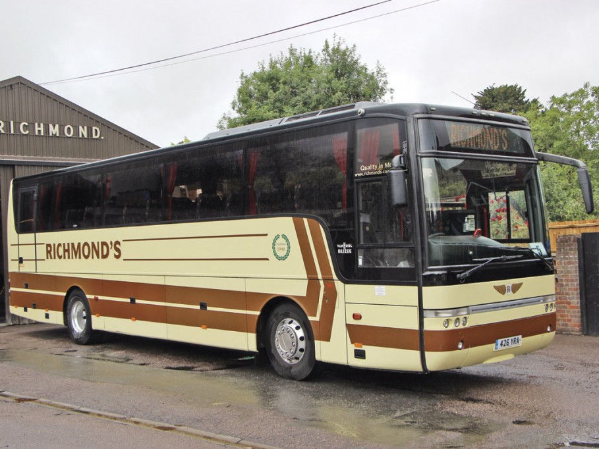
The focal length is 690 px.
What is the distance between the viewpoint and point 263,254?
9.72m

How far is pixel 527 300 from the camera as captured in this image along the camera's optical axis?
8.57 metres

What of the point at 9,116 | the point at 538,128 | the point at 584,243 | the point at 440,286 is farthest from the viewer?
the point at 538,128

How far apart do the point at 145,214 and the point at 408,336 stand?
19.3ft

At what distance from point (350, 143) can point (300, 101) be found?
105ft

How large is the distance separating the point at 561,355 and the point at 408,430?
502 cm

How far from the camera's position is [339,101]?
40.6 meters

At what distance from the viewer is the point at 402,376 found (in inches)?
382

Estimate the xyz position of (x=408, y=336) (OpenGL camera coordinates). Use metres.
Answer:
(1.24, -1.27, -7.85)

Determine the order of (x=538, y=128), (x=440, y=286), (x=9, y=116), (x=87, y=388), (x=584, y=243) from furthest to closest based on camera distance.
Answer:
1. (x=538, y=128)
2. (x=9, y=116)
3. (x=584, y=243)
4. (x=87, y=388)
5. (x=440, y=286)

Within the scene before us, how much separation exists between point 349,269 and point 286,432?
2.45 metres

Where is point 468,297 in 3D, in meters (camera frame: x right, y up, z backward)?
(1.92, -0.83, -7.81)

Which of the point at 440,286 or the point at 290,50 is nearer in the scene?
the point at 440,286

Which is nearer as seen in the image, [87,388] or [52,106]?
[87,388]

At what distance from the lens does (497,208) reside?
28.0ft

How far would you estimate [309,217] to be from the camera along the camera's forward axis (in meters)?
9.04

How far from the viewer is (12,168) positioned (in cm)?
1832

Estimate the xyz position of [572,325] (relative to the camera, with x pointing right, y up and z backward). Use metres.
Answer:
(5.09, -1.88, -12.86)

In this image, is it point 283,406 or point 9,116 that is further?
point 9,116

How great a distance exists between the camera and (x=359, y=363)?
839 centimetres

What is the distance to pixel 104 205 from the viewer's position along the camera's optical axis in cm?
1311

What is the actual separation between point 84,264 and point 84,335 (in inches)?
57.7

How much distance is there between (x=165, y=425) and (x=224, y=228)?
3790 millimetres
